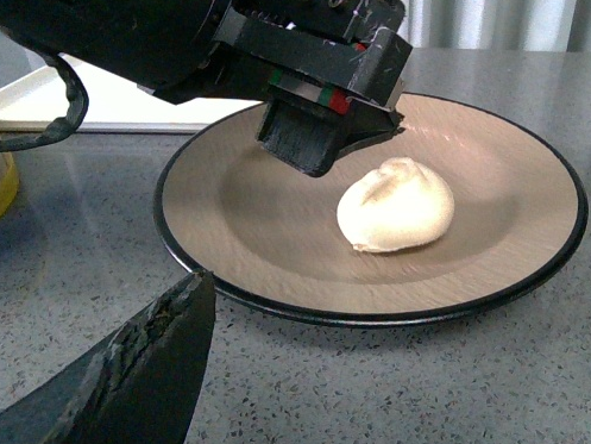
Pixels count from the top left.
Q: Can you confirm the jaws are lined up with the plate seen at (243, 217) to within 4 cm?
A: No.
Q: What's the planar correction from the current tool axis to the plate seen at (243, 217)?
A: 2.8 in to the left / 3.1 in down.
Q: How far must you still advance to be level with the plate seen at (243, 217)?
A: 5.4 in.
